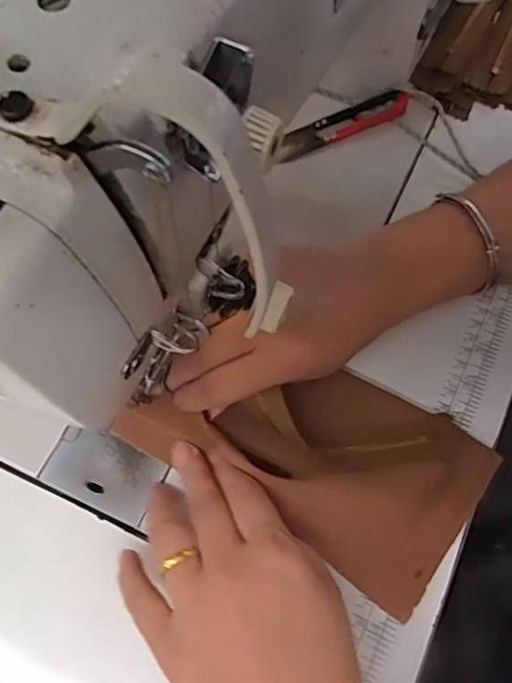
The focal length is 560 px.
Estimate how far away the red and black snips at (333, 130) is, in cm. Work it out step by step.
Edge pixels: (273, 154), (409, 98)
Actual size ~ 10.5 cm
Size in the image = sqrt((409 - 273)**2 + (154 - 98)**2) = 147 px
Depth = focal length * actual size / size in the image = 560 * 10.5 / 147 = 40.0 cm
